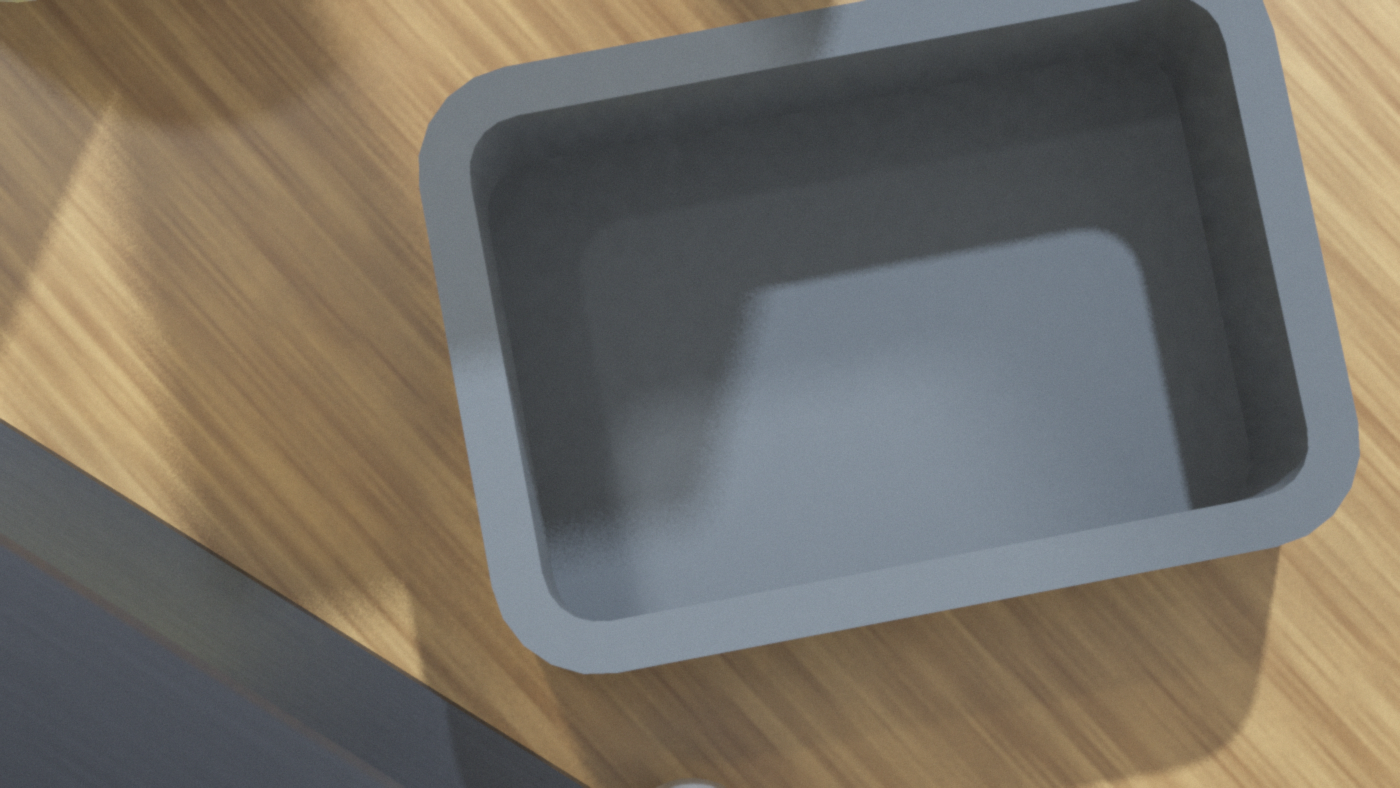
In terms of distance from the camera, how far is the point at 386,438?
0.38 meters

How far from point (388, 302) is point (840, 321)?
0.224 ft

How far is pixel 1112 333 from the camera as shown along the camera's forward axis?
38.3 centimetres

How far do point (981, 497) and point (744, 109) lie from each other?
68mm

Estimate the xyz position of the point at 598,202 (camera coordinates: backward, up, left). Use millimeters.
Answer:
(-384, 29, 15)

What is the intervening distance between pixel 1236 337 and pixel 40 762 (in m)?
0.20

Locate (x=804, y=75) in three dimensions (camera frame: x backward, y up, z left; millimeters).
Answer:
(-360, 45, -15)

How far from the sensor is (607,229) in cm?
38.4

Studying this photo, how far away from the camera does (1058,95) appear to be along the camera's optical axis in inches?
15.22

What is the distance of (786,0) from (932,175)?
0.04 m

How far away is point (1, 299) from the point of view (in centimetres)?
38.5

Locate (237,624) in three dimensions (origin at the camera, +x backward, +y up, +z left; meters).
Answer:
(-0.372, -0.034, 0.067)

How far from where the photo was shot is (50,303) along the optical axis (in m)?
0.39

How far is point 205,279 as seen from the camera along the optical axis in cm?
38.5

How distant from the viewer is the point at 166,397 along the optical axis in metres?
0.38

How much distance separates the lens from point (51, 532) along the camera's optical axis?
0.37 metres

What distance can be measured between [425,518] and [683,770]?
0.177ft

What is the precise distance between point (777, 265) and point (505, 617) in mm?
74
